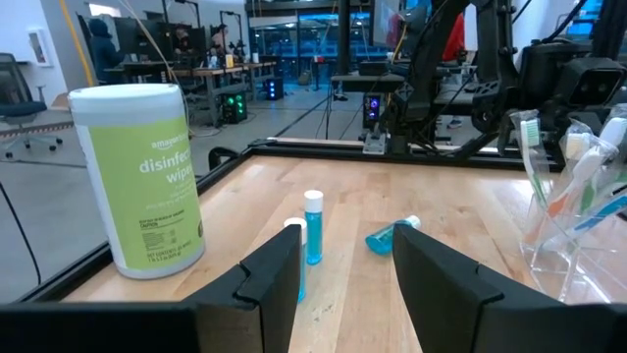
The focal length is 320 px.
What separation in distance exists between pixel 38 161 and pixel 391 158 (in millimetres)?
4279

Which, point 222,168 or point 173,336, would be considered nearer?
point 173,336

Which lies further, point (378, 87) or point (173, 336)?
point (378, 87)

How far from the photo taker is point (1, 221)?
2256mm

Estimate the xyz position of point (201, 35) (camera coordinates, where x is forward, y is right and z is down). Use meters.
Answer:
(4.686, -1.646, -2.067)

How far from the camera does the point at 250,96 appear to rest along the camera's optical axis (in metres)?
5.759

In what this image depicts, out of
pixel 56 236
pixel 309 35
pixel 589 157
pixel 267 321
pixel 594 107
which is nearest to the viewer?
pixel 267 321

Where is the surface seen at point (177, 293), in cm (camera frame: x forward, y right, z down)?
(36.3, -15.7, 13.4)

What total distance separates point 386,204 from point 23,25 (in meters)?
6.197

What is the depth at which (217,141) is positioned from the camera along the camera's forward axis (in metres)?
3.860

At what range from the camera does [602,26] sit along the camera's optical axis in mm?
567

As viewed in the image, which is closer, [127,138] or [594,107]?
[127,138]

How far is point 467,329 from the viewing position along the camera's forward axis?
0.061 m

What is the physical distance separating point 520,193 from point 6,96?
516.7 centimetres

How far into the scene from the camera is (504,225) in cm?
48.9

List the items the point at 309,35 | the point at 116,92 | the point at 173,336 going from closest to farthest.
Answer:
the point at 173,336 < the point at 116,92 < the point at 309,35

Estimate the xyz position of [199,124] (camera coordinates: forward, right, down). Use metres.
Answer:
(4.856, -1.732, -0.792)

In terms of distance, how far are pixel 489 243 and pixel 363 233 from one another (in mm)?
177

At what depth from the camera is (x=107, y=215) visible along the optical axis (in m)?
0.355

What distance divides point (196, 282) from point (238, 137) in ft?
12.219

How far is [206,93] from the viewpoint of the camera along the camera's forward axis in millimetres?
4835

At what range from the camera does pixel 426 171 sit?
2.332 ft

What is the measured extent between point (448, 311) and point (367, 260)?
0.359 m
